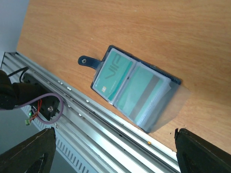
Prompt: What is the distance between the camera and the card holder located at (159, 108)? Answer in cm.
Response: 22.9

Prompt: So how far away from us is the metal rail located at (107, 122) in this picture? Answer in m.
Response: 0.315

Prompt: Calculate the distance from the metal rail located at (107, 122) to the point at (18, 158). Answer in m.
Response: 0.258

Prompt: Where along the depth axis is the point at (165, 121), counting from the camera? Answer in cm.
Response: 23.6

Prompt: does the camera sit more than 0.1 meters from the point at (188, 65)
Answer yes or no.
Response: Yes

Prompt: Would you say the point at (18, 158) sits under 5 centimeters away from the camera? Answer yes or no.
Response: No

